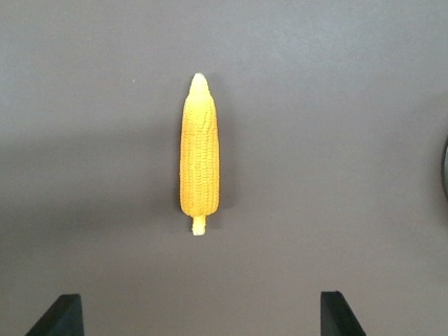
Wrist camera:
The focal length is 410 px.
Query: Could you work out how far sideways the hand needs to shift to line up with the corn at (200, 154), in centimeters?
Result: 2.2 centimeters left
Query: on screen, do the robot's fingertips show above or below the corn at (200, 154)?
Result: below
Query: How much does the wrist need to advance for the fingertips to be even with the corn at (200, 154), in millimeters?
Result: 342 millimeters
